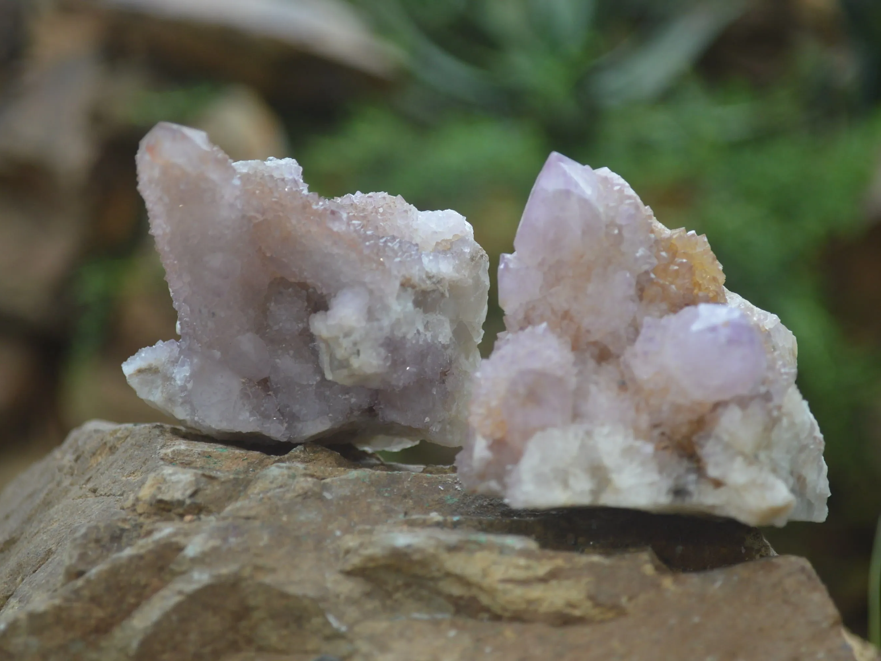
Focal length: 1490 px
From the look of it, the mineral specimen at column 636, row 371 is 21.6 centimeters from the camera.
The distance from the camera to the green grass blade at column 877, row 579 exceeds that to pixel column 565, row 173 by 5.5 centimeters.
Pixel column 576, row 410 appears at a camera distance of 21.8 centimeters.
In the real scene, the green grass blade at column 877, row 579 and the mineral specimen at column 636, row 371 are separated by 8.9 centimeters, point to point.
Relative to the camera, pixel column 278, row 201 sits at a depth of 23.5 centimeters.
The vector from pixel column 278, row 201 to pixel column 385, row 337 has a length of 2.7 centimeters.
Pixel column 565, row 173 and pixel column 576, row 410 are 3.5 centimeters apart.
In this image, the depth of pixel column 385, row 337 is roughly 23.4 centimeters.
